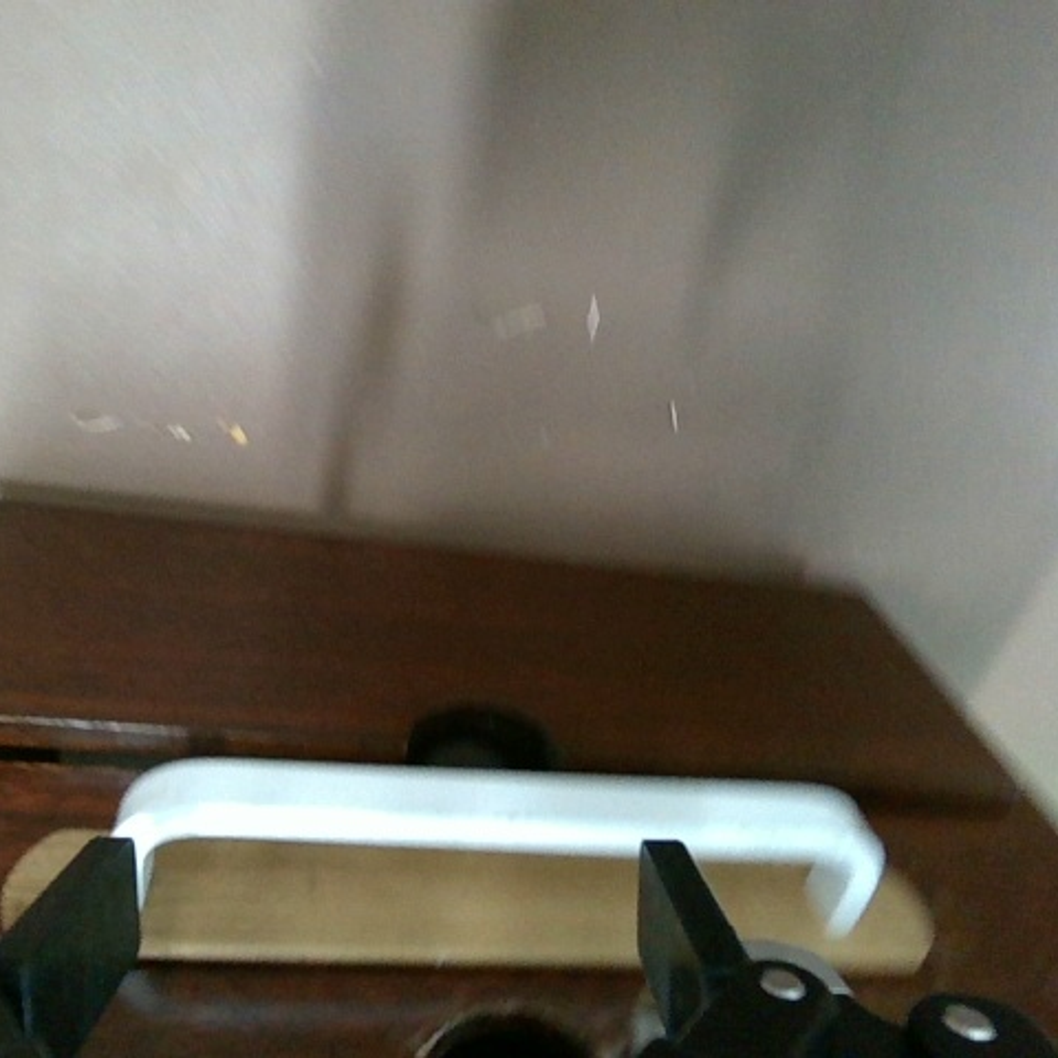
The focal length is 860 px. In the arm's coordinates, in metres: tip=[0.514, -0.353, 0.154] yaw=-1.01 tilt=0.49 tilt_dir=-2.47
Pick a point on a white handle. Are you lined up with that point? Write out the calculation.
White handle: at (389, 805)
Going straight down, the gripper lands at: (389, 842)
Offset right in the picture ≈ 0.001 m
Offset up in the picture ≈ 0.007 m
Picture right, in the arm's axes = (cos(yaw), sin(yaw)) = (cos(-1.01), sin(-1.01)) = (0.532, -0.847)
Picture up, in the arm's axes = (-sin(yaw), cos(yaw)) = (0.847, 0.532)
Move = offset right × picture right + offset up × picture up = 0.001 × (0.532, -0.847) + 0.007 × (0.847, 0.532) = (0.006, 0.003) m
Goal = tip + move = (0.514, -0.353) + (0.006, 0.003) = (0.520, -0.350) m
Length of the move = √(0.006² + 0.003²) = 0.007 m
Lined up (within 0.02 m)? 0.007 < 0.02, so yes
